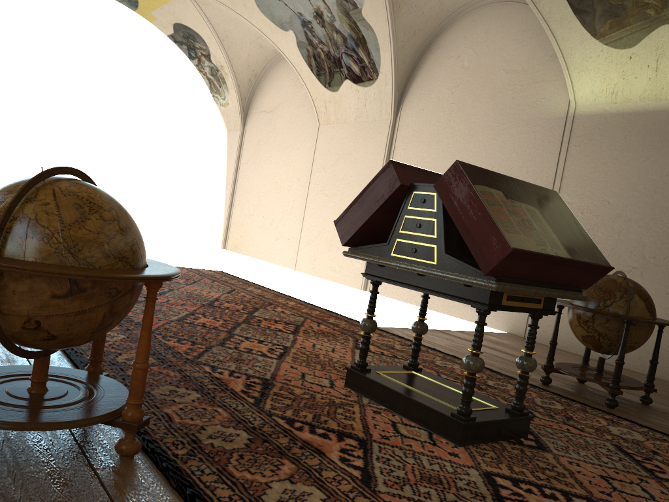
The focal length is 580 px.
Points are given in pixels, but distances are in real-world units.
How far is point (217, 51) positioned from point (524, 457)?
57.2 ft

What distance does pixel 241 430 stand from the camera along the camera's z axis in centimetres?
361

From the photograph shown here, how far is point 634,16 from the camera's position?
8850 millimetres

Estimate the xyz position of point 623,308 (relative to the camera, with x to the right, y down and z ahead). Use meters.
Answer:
(3.07, 0.49, 6.15)

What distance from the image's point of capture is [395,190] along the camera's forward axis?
176 inches

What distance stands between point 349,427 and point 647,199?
283 inches

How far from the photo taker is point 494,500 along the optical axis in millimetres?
3216

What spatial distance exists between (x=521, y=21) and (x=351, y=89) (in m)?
4.74

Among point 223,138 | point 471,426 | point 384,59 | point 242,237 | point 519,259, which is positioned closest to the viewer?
point 519,259

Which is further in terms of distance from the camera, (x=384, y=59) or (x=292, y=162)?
(x=292, y=162)

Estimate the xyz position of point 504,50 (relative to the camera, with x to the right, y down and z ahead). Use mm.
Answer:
(3391, -4250, 11585)

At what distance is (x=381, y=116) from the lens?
14199 mm

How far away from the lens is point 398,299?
13.2 m

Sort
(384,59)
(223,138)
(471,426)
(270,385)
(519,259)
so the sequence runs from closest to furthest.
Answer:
(519,259) < (471,426) < (270,385) < (384,59) < (223,138)

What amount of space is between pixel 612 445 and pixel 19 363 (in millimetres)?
4618

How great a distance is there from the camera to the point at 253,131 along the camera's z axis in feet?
64.5

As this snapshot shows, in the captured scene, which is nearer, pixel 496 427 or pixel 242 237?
pixel 496 427

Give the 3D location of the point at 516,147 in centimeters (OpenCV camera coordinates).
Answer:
(349, -221, 1111)

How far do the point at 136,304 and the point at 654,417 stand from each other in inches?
235

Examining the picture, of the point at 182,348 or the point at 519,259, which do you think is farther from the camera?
the point at 182,348

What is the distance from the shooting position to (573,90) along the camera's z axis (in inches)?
397

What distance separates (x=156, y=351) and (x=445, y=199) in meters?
2.86

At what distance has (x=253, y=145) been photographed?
19557 millimetres
